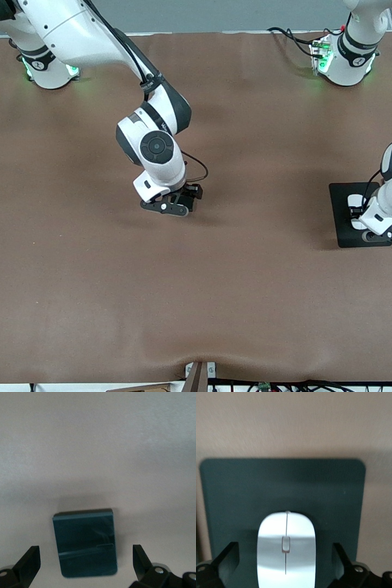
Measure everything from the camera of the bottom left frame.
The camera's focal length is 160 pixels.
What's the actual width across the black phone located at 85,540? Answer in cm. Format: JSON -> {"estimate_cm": 6.7}
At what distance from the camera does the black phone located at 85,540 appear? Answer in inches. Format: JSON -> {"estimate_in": 7.1}
